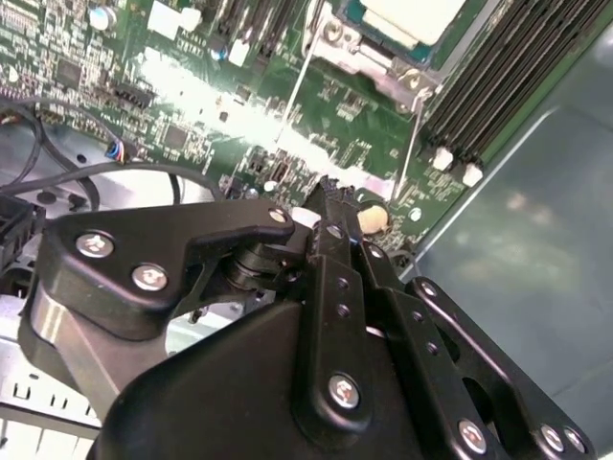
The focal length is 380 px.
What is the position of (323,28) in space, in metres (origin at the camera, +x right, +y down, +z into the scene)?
(0.008, -0.091, 0.172)

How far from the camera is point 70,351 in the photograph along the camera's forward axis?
2.67 inches

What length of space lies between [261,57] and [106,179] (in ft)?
0.436

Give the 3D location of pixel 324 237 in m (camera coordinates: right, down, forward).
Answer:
(0.006, 0.003, 0.123)

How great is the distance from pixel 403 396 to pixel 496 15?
0.178 meters

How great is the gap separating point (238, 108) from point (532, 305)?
0.546ft

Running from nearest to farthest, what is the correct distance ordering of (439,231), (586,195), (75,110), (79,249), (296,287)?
(79,249) → (296,287) → (586,195) → (75,110) → (439,231)

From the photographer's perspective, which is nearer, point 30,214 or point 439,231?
point 30,214

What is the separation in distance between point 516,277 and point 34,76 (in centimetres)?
25.4

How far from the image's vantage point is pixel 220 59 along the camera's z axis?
185 millimetres

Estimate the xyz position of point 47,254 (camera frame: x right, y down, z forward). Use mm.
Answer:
(-45, 5, 66)

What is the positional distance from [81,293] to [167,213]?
1.14 inches

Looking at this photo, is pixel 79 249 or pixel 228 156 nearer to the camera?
pixel 79 249

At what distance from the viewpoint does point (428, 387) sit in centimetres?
7.2

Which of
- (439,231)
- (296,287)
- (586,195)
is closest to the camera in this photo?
(296,287)

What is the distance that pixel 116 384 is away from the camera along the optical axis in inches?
2.39

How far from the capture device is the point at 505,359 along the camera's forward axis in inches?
3.95

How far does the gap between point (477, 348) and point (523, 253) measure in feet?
0.306

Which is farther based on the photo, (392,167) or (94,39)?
(392,167)

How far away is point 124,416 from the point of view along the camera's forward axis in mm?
51

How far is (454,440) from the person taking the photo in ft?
0.206

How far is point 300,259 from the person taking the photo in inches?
4.64

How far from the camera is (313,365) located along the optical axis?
0.213 ft
